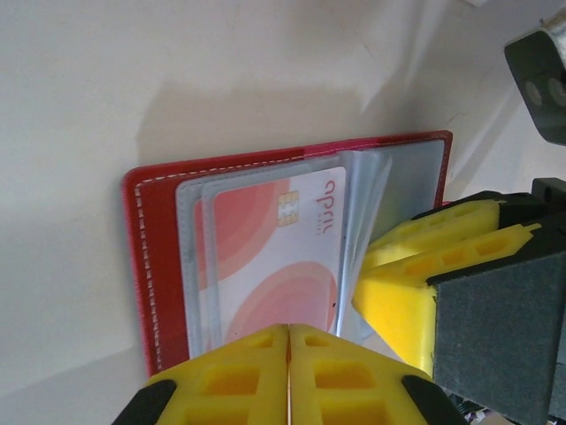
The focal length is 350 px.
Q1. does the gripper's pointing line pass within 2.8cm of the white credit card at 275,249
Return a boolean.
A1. true

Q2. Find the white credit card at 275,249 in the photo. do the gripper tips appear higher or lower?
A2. lower

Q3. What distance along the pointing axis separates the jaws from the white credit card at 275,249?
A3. ~3.0cm

